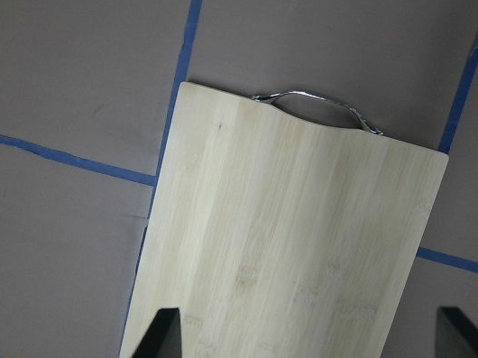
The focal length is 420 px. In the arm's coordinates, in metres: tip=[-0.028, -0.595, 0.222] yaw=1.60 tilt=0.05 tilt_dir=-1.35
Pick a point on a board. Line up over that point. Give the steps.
Board: at (289, 219)
Where the gripper would land: (300, 203)
Offset right in the picture: about -0.010 m
Offset up in the picture: about -0.015 m
Picture right, in the arm's axes = (cos(yaw), sin(yaw)) = (cos(1.60), sin(1.60)) = (-0.029, 1.000)
Picture up, in the arm's axes = (-sin(yaw), cos(yaw)) = (-1.000, -0.029)
Move = offset right * picture right + offset up * picture up = -0.010 * (-0.029, 1.000) + (-0.015) * (-1.000, -0.029) = (0.015, -0.010) m
New position = tip + move = (-0.028, -0.595) + (0.015, -0.010) = (-0.013, -0.605) m
Length of the move = sqrt(0.015^2 + (-0.010)^2) = 0.018 m
Lined up before moving (within 0.02 m)? 0.018 < 0.02, so yes
